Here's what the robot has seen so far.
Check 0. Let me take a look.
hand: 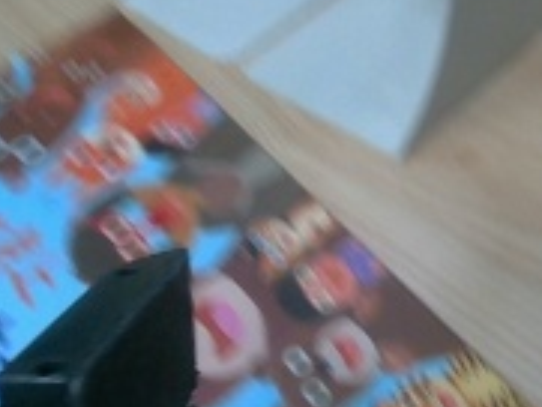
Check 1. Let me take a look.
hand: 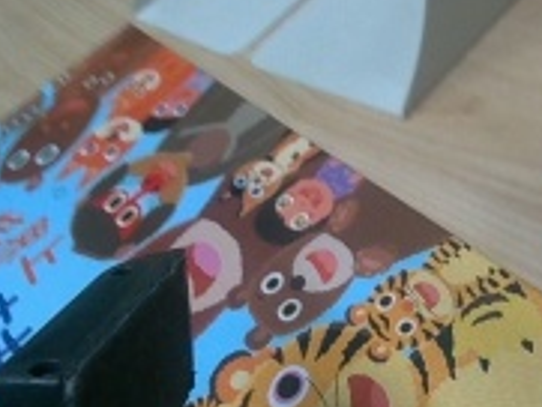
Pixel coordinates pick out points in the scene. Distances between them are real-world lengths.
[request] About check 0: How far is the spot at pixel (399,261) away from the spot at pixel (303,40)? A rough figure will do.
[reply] 0.11 m
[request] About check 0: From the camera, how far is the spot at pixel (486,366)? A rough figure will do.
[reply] 0.14 m
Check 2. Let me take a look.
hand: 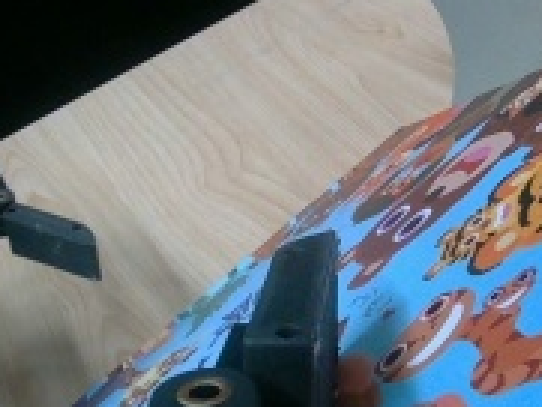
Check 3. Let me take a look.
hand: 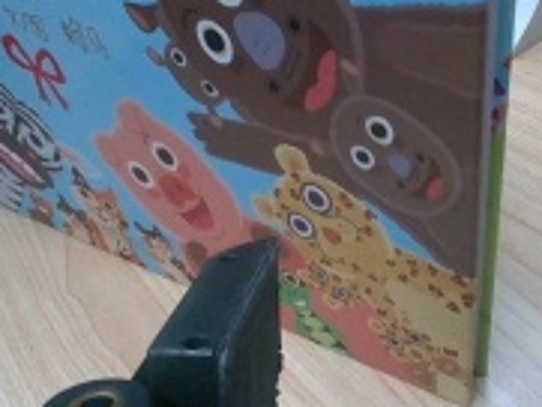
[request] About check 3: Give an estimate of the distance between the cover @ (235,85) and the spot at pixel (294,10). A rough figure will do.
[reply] 0.03 m
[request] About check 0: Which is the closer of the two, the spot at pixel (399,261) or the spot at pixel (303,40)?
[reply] The spot at pixel (399,261)
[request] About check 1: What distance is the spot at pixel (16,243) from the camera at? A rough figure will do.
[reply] 0.23 m
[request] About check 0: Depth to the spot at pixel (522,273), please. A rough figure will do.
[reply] 0.16 m
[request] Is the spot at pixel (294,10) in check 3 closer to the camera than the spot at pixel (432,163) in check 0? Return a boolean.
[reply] True
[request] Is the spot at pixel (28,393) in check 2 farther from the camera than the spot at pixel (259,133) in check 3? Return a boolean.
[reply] True
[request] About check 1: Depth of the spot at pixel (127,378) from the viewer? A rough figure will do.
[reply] 0.08 m
